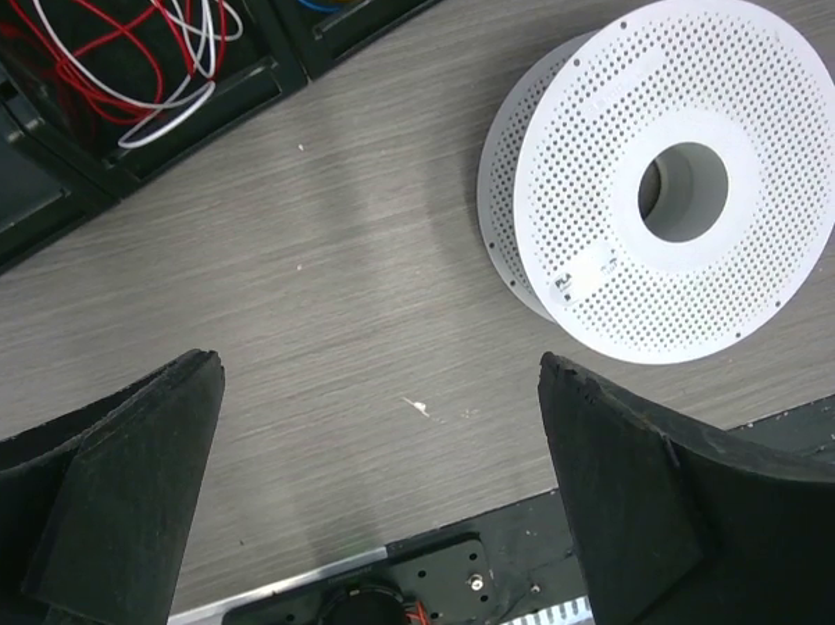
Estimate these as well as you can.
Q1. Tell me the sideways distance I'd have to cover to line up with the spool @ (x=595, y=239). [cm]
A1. right by 11.5

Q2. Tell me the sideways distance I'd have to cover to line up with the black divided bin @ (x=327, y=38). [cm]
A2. left by 2.8

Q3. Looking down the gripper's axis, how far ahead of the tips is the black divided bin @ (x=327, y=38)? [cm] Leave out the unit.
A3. 19.4

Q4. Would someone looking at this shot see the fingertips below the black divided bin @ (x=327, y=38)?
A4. yes

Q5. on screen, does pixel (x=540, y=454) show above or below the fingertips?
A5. below

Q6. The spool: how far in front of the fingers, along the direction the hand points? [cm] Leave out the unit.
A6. 13.0

